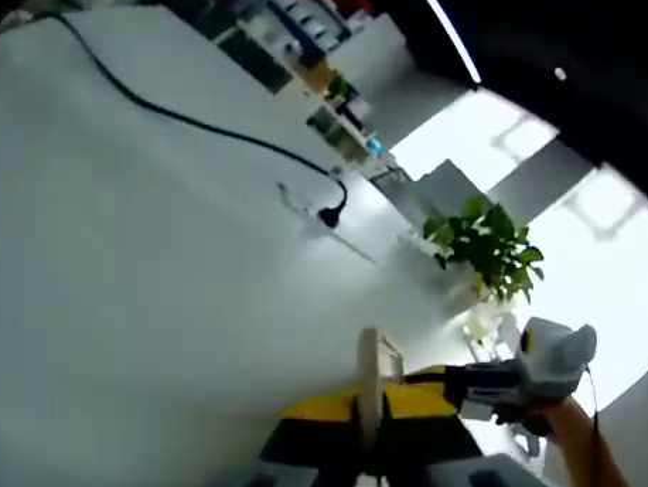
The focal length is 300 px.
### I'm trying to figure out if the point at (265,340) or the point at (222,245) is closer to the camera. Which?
The point at (265,340).

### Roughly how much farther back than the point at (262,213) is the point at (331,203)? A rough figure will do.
Approximately 23 cm.

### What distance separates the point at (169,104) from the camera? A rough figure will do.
Approximately 30 cm.

